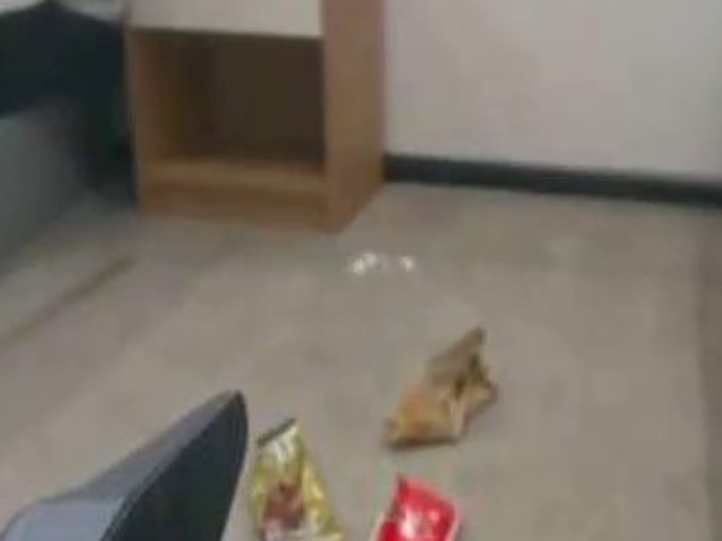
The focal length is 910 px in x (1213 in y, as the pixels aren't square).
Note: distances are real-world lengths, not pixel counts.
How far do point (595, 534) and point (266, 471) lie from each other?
361mm

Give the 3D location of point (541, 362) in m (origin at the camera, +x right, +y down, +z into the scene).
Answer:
(0.258, 0.099, 1.272)

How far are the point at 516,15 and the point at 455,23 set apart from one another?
132 millimetres

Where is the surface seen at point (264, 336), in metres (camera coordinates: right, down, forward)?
(-0.133, 0.074, 1.387)

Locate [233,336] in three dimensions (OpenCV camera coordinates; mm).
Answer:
(-178, 74, 1391)

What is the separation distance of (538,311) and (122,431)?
0.628m

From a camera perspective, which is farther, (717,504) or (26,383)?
(26,383)

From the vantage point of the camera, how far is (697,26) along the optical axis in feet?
5.841

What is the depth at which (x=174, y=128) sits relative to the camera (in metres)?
1.969

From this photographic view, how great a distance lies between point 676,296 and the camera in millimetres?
1446

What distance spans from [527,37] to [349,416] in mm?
966

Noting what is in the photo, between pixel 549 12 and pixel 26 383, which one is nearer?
pixel 26 383

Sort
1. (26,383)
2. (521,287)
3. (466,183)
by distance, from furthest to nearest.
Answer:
(466,183), (521,287), (26,383)

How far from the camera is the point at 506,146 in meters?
1.968

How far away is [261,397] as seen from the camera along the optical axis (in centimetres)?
121.5

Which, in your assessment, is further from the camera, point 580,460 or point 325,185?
point 325,185

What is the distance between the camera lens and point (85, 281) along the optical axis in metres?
1.600

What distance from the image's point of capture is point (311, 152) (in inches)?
77.09

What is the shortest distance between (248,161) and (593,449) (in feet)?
3.406

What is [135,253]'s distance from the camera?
169.9 cm

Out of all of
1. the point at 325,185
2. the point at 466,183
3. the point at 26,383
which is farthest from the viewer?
the point at 466,183

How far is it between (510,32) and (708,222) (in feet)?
1.684

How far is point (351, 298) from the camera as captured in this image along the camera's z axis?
59.08 inches
